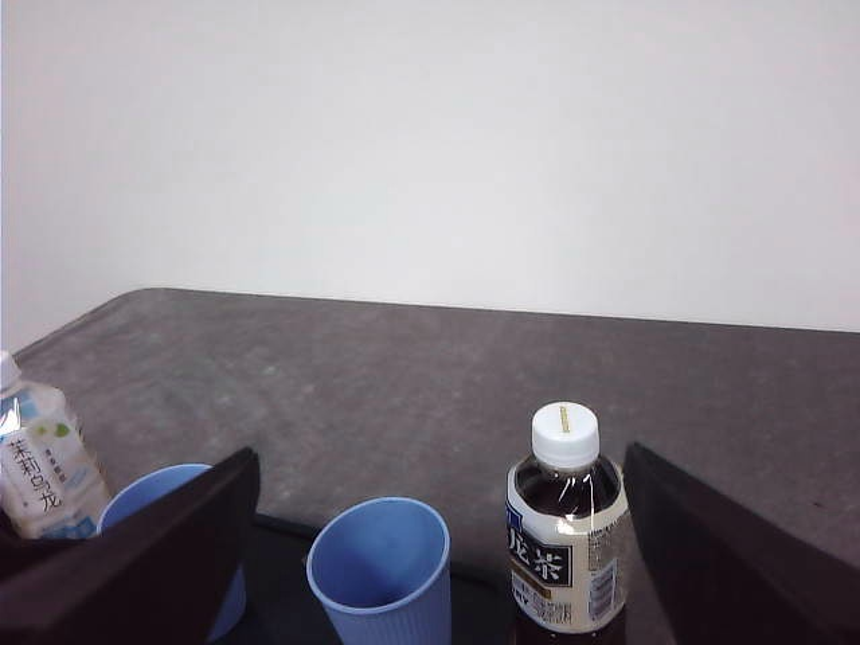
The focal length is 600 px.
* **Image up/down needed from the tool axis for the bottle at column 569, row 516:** Down.
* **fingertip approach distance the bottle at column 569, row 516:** 12 cm.
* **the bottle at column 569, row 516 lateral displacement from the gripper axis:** Right by 6 cm.
